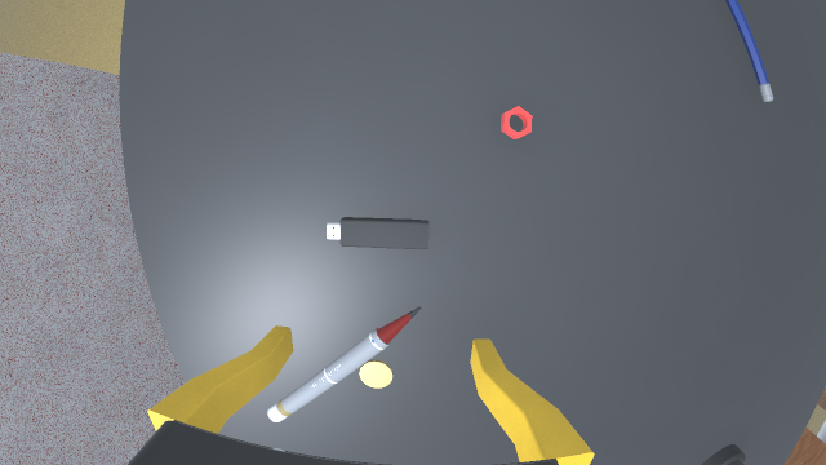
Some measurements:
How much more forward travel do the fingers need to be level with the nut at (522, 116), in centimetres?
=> 1.1 centimetres ahead.
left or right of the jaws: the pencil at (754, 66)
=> I'm going with right.
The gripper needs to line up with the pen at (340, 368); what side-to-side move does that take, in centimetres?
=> 2.2 centimetres left to line up with the pen at (340, 368).
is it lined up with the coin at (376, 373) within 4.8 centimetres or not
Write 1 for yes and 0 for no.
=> 1
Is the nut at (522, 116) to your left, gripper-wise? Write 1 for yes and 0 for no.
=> 0
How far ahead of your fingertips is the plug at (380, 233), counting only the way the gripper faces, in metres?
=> Roughly 0.007 metres ahead of the tips.
